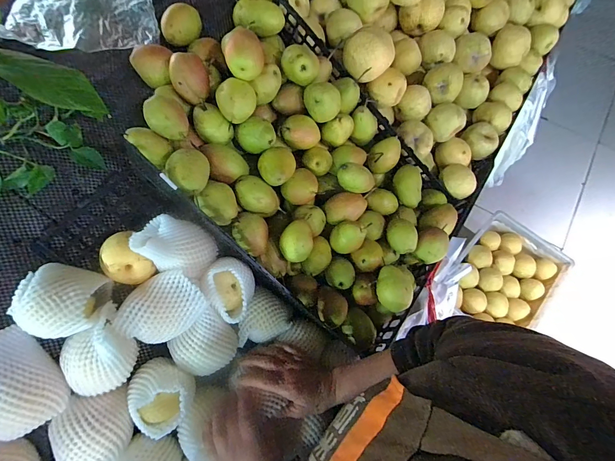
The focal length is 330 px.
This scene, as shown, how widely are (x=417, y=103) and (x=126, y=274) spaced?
0.635m

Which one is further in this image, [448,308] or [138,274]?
[448,308]

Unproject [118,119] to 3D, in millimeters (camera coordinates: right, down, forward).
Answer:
(-317, -187, 549)

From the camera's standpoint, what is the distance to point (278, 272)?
22.10 inches

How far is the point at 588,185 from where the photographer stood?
6.740 ft

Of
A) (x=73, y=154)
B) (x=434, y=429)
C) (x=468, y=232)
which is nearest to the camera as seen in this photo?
(x=434, y=429)

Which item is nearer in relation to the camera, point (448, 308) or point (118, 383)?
point (118, 383)

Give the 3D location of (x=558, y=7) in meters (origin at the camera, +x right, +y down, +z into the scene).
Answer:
(0.684, -0.606, 0.889)

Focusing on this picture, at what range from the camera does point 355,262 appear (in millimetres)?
593

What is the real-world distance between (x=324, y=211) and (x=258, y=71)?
0.261 metres

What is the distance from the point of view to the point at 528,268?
1.393 metres

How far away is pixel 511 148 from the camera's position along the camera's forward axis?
1.086 meters

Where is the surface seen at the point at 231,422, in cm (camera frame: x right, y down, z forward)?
(-11.1, 28.0, 47.6)

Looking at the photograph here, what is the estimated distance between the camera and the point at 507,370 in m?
0.253

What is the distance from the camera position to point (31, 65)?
0.437 metres

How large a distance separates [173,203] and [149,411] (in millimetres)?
325

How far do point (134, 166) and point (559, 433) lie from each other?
0.621m

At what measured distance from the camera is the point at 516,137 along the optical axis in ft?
3.431

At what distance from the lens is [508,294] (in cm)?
137.9

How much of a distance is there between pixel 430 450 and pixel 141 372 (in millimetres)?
412

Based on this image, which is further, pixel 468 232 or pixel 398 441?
pixel 468 232

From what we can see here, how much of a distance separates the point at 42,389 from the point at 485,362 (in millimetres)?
525

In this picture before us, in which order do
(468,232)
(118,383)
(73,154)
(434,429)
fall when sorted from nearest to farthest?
1. (434,429)
2. (118,383)
3. (73,154)
4. (468,232)
